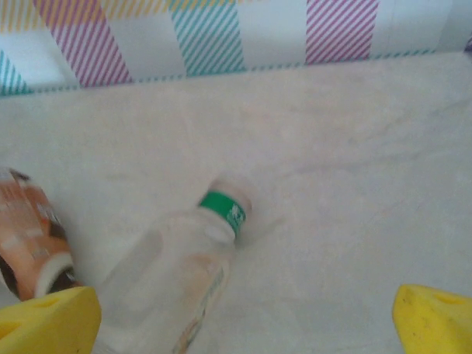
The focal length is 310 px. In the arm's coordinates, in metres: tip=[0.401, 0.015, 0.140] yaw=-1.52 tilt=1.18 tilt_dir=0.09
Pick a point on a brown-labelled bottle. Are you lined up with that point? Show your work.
Brown-labelled bottle: pixel (27, 233)
Spot straight below the gripper: below the picture
Error right in the picture ≈ -0.172 m
Error up in the picture ≈ 0.090 m
Picture right, in the arm's axes = (cos(yaw), sin(yaw)) = (cos(-1.52), sin(-1.52)) = (0.051, -0.999)
Picture up, in the arm's axes = (-sin(yaw), cos(yaw)) = (0.999, 0.051)
Move = error right * picture right + error up * picture up = -0.172 * (0.051, -0.999) + 0.090 * (0.999, 0.051) = (0.081, 0.176) m
Goal = tip + move = (0.401, 0.015) + (0.081, 0.176) = (0.482, 0.191) m
Length of the move = sqrt(0.081^2 + 0.176^2) = 0.194 m
Lined up (within 0.02 m)? 0.194 >= 0.02, so no
